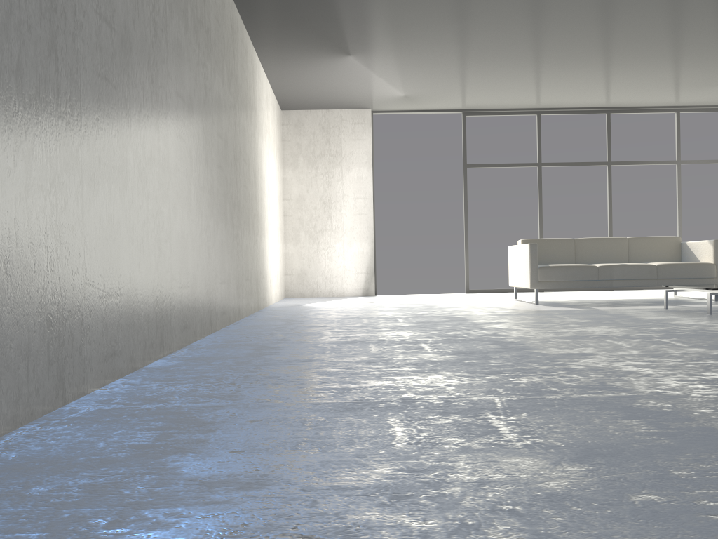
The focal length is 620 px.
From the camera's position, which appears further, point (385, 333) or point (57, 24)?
point (385, 333)

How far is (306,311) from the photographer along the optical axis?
18.4 feet

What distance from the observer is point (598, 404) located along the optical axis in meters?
1.75

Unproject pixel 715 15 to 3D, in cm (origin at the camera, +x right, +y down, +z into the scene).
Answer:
(307, -219, 535)

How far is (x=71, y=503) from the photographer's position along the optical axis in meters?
1.08

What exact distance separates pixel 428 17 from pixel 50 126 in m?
4.14

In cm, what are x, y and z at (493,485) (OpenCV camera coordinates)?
(24, 39, 113)

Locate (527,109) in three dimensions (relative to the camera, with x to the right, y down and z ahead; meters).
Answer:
(2.29, -2.17, 8.45)

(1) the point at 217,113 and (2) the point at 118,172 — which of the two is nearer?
(2) the point at 118,172

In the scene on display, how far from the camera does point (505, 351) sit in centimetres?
285

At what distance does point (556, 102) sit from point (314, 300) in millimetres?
4094

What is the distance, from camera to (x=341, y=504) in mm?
1052

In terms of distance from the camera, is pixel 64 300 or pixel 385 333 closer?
pixel 64 300

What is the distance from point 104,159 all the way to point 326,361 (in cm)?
117

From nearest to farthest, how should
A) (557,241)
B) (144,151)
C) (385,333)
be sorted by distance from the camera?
(144,151) → (385,333) → (557,241)

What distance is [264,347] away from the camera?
314cm

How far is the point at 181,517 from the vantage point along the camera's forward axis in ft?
3.31

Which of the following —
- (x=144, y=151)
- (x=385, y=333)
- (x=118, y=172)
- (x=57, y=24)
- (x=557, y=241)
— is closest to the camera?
(x=57, y=24)

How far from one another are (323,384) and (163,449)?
0.79 meters

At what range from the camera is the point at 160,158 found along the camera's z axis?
2889 millimetres

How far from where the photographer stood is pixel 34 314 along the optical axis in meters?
1.71

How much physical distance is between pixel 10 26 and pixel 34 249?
58 cm

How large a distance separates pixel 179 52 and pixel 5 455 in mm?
2443
